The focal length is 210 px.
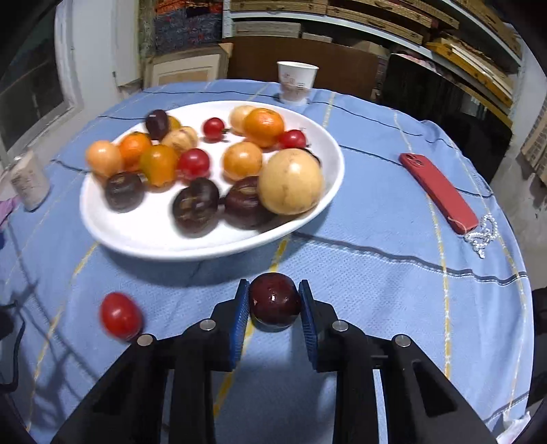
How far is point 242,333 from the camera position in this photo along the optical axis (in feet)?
0.291

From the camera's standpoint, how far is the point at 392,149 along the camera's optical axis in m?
0.273

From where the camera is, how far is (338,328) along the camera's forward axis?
0.074m

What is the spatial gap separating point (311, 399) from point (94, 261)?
19.3cm

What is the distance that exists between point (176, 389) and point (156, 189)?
17.4 centimetres

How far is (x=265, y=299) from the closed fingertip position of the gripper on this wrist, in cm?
2.4

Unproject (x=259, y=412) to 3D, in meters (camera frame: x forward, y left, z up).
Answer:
(0.087, 0.008, -0.101)

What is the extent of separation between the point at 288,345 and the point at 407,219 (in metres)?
0.166

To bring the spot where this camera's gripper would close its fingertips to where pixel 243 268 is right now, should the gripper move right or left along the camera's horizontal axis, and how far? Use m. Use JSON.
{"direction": "left", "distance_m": 0.023}

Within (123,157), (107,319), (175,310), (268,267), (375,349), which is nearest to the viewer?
(375,349)

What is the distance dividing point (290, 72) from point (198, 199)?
0.311 meters

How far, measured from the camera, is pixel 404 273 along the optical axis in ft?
0.480

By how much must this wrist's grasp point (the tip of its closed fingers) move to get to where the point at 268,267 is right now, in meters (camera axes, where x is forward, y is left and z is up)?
(0.013, 0.005, 0.013)

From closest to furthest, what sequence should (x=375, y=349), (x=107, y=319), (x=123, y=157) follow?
(x=375, y=349) → (x=107, y=319) → (x=123, y=157)

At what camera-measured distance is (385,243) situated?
163mm

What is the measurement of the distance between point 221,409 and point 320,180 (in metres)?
0.145

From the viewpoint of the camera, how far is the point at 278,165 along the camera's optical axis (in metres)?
0.112

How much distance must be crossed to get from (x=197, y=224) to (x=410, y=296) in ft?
0.539

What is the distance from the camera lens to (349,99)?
39.7 centimetres

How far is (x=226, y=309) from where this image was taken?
0.090 m

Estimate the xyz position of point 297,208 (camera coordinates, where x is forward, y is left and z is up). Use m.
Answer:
(0.115, -0.013, 0.013)

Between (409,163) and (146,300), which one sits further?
(409,163)

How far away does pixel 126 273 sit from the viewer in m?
0.128

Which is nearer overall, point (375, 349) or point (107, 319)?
point (375, 349)

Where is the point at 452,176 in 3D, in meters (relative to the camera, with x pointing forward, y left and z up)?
(0.250, -0.297, 0.095)

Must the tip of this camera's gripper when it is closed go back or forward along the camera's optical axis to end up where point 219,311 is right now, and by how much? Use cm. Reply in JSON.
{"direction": "back", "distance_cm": 4.1}
